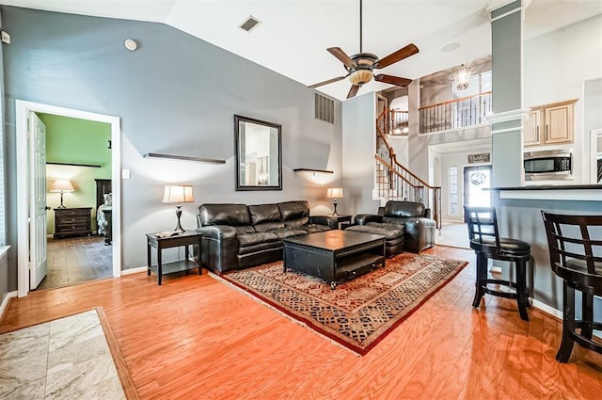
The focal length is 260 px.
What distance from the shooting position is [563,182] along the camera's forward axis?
4102 millimetres

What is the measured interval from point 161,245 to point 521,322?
3815 millimetres

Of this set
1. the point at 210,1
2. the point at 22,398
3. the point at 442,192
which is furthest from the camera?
the point at 442,192

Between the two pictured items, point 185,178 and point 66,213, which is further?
point 66,213

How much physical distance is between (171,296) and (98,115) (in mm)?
2519

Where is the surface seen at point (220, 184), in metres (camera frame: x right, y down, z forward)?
(-1.41, -0.26, 4.57)

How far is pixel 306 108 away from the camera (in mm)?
6023

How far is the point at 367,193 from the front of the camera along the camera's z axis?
6461mm

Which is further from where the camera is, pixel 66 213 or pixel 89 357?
pixel 66 213

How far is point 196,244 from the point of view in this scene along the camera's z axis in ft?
11.9

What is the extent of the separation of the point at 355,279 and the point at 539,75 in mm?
4517

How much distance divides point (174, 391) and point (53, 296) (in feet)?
8.14

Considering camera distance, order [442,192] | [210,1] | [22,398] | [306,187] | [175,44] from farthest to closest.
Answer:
[442,192]
[306,187]
[175,44]
[210,1]
[22,398]

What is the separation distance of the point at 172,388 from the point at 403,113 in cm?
995

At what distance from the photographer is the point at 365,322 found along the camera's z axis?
2.22m

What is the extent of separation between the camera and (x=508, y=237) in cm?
279

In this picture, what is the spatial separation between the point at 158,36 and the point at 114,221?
9.04ft

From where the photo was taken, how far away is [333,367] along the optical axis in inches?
67.0

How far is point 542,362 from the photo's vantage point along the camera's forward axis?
1.72m

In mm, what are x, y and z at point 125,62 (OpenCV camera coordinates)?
(-2400, -1879, 3570)

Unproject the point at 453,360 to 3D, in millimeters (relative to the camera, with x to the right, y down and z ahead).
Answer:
(1027, 1080, 1753)

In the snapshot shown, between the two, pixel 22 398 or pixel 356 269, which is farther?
pixel 356 269

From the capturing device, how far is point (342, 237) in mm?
3645
